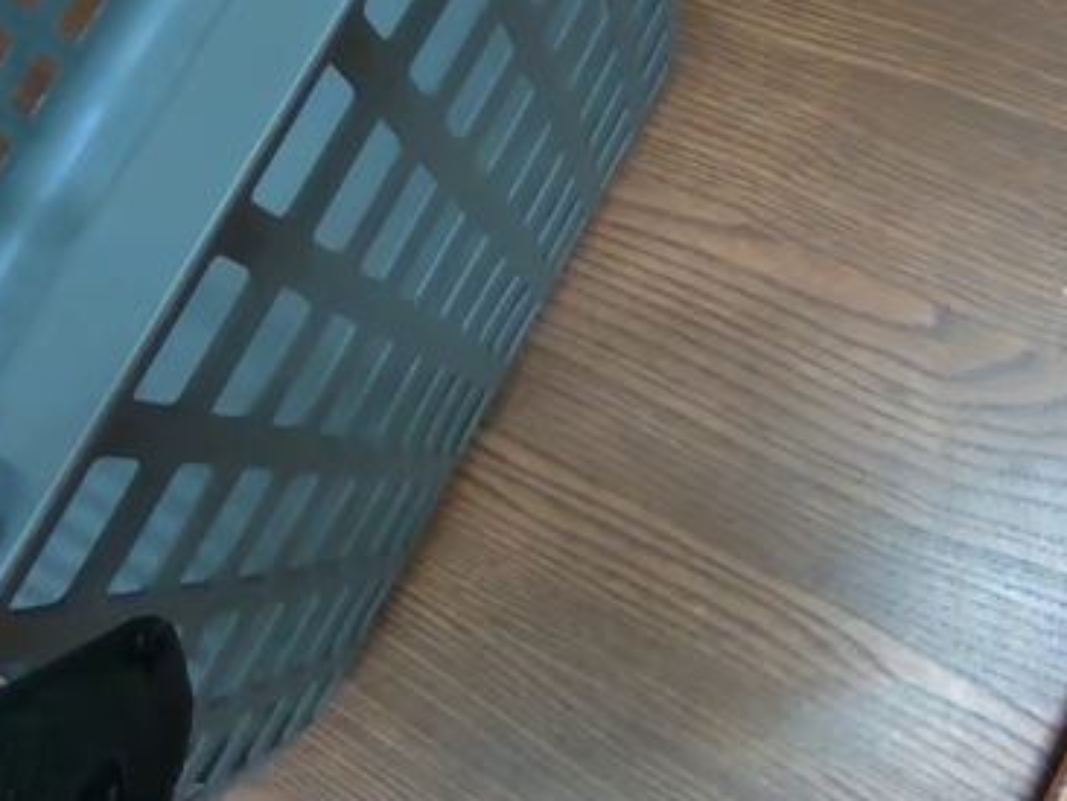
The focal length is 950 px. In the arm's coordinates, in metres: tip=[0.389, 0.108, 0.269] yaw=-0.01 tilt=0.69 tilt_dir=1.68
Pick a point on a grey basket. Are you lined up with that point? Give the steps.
Grey basket: pixel (193, 100)
Where the gripper would land if lowered vertically: (739, 589)
Offset right in the image: about -0.072 m
Offset up in the image: about 0.075 m
Image right, in the arm's axes = (cos(yaw), sin(yaw)) = (cos(-0.01), sin(-0.01)) = (1.000, -0.010)
Image up, in the arm's axes = (-sin(yaw), cos(yaw)) = (0.010, 1.000)
Move = offset right * image right + offset up * image up = -0.072 * (1.000, -0.010) + 0.075 * (0.010, 1.000) = (-0.071, 0.076) m
New position = tip + move = (0.389, 0.108) + (-0.071, 0.076) = (0.318, 0.184) m
Distance to move = sqrt((-0.071)^2 + 0.076^2) = 0.104 m
Lined up (within 0.02 m)? 0.104 >= 0.02, so no
